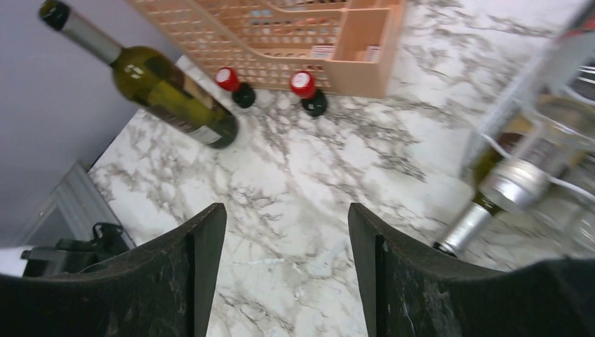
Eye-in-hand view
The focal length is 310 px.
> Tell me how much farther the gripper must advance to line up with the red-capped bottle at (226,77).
34 centimeters.
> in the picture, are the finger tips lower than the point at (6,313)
No.
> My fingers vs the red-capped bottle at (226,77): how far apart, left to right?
Left 11 centimeters.
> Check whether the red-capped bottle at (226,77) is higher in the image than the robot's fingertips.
Yes.
